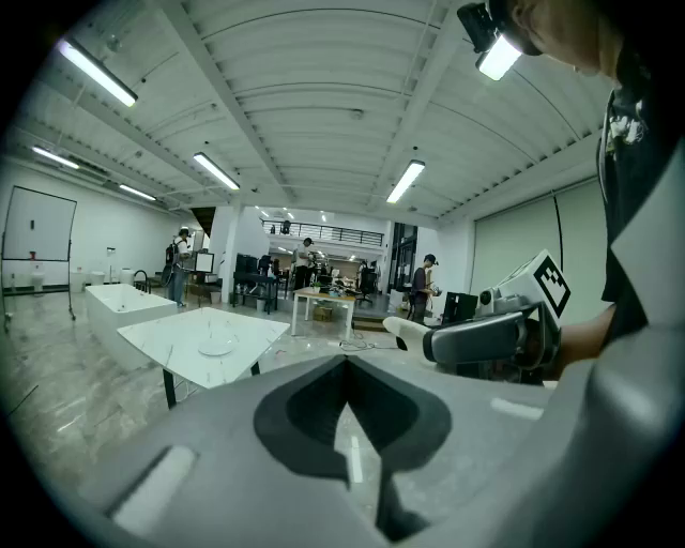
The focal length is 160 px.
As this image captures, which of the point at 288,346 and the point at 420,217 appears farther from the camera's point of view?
the point at 420,217

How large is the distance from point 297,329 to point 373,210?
3233mm

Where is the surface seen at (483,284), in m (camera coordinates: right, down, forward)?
(2.700, 0.180, 2.591)

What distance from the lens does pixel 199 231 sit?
4.729 metres

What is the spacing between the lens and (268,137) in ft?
5.805

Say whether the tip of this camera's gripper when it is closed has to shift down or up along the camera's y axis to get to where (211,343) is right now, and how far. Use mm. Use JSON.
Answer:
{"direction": "down", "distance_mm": 254}

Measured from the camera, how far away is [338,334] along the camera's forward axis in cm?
294.0

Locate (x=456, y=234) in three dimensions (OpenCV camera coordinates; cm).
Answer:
(256.9, -92.2, 323.8)

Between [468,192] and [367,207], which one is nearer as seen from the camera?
[468,192]

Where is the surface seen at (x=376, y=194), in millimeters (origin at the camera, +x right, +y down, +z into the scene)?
(650, -1666, 3101)

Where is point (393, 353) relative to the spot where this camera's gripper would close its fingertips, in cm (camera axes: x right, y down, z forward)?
(75.5, 118.5, 222.7)

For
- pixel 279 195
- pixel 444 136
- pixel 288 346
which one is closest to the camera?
pixel 444 136

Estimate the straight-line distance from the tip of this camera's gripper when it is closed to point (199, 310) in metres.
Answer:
1.321

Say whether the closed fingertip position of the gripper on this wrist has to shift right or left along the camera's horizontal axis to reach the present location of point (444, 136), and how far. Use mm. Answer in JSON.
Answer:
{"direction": "right", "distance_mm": 1207}

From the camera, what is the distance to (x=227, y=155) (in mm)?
2062

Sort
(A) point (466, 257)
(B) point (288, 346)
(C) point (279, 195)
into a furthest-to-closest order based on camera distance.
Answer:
1. (C) point (279, 195)
2. (A) point (466, 257)
3. (B) point (288, 346)

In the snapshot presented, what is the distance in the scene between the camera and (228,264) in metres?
3.723

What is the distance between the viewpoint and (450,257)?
3427 mm

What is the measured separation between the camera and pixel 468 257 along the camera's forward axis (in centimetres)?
288.2

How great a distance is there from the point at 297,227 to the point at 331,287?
3.350m

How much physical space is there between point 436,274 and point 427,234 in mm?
1295

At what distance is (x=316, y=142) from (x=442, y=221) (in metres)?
3.463

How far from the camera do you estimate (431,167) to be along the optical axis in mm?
2071

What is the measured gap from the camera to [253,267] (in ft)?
16.297

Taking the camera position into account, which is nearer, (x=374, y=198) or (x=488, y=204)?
(x=488, y=204)

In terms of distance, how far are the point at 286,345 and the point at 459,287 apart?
11.413ft

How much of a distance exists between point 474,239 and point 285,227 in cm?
536.2
